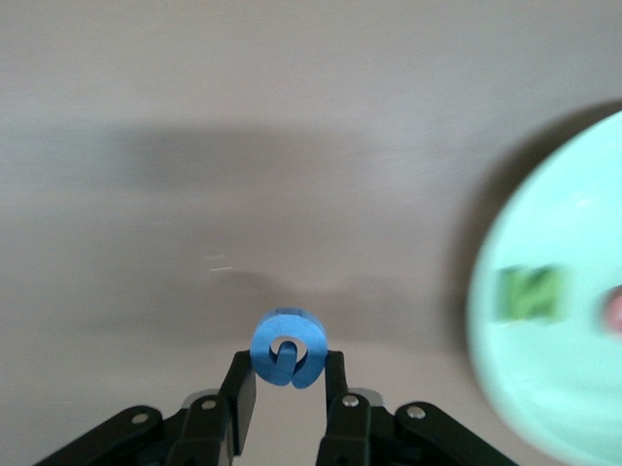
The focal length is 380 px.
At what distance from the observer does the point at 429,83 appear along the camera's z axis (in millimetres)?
186

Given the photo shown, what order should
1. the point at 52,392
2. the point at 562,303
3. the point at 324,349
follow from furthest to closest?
the point at 52,392
the point at 562,303
the point at 324,349

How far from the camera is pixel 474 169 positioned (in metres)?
0.193

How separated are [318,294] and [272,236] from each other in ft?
0.135

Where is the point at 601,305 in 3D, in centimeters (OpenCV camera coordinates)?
(15.8, 3.9, 20.4)

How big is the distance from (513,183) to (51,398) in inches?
11.58

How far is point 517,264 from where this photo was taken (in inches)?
7.79

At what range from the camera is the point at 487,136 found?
190 mm

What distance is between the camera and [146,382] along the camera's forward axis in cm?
22.3

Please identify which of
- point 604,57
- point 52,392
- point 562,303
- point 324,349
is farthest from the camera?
point 52,392

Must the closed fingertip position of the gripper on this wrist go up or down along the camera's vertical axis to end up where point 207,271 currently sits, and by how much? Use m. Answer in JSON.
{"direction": "up", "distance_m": 0.039}

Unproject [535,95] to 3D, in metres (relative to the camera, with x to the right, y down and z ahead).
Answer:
(0.110, -0.069, 0.185)

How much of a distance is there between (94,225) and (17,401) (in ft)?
0.411

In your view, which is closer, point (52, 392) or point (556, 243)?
point (556, 243)

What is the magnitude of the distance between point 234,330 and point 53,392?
0.120 metres

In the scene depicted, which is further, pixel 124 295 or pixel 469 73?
pixel 124 295

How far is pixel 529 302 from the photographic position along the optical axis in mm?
199

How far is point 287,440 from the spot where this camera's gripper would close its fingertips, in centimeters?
9.3

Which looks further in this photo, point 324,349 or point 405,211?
point 405,211

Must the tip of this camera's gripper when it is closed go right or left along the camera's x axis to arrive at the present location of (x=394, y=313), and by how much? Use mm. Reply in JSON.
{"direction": "right", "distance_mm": 56}

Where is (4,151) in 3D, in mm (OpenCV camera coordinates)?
(-163, -44, 196)

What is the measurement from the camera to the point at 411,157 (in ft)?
0.633

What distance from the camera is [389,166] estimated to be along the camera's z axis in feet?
0.637

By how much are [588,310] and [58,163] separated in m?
0.297

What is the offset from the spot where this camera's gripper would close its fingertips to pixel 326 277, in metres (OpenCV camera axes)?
(0.018, -0.036, 0.043)

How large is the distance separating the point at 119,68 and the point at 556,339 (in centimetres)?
27.4

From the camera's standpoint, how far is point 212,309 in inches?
8.36
